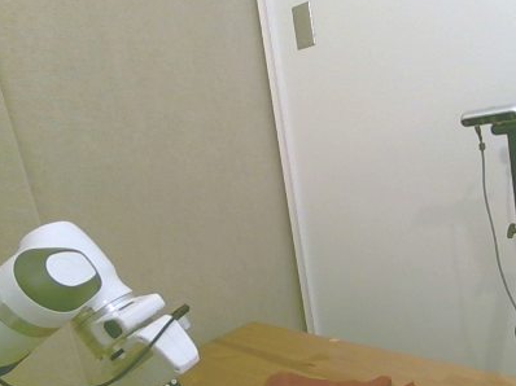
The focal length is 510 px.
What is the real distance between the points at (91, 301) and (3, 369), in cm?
12.6
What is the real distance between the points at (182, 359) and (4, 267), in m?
0.219
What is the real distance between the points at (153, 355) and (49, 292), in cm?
14.2
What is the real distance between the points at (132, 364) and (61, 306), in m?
0.144
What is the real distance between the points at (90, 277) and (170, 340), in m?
0.121
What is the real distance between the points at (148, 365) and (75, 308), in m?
0.118
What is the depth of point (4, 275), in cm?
55.9
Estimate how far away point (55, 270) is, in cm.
58.0
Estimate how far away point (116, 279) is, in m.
0.685
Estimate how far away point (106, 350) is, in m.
0.675
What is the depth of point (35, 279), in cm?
55.9
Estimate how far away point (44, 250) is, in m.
0.586
